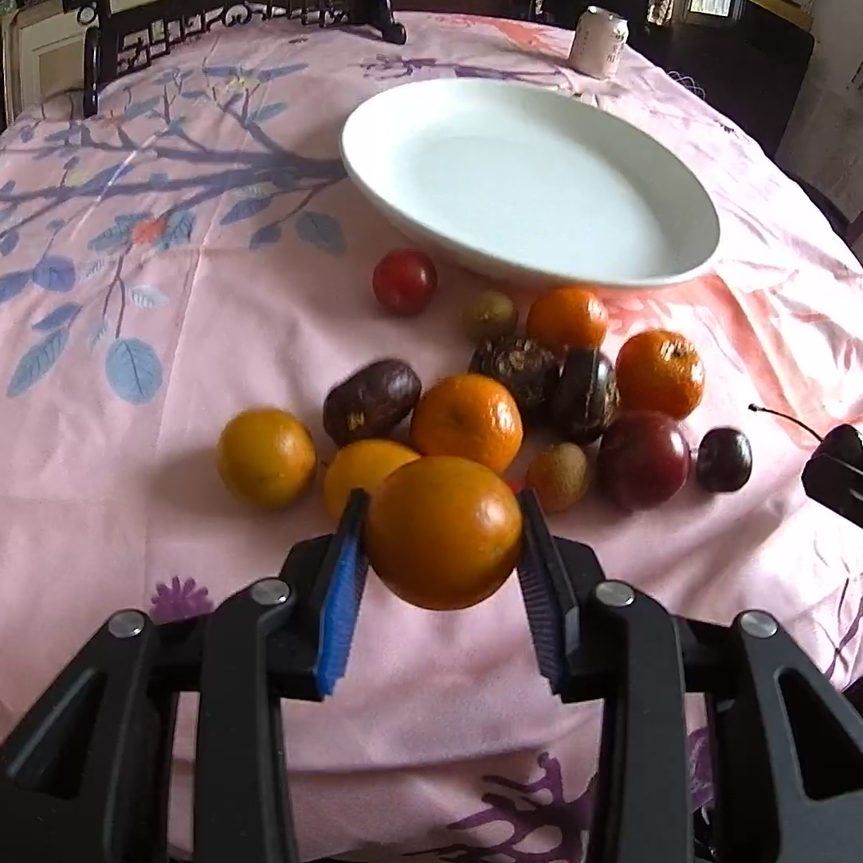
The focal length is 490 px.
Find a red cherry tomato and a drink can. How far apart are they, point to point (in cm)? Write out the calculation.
Red cherry tomato: at (406, 278), depth ≈ 22.1 cm
Drink can: at (601, 33), depth ≈ 47.0 cm
Gap in the image plane ≈ 43.1 cm
Depth gap = 47.0 - 22.1 = 24.9 cm
Distance = √(gap in the image plane² + depth gap²) = √(43.1² + 24.9²) = 49.8 cm
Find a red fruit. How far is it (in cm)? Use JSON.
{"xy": [645, 454], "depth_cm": 17.1}
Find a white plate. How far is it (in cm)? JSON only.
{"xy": [530, 184], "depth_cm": 31.1}
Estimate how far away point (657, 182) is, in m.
0.326
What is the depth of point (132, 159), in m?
0.302
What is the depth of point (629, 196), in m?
0.325
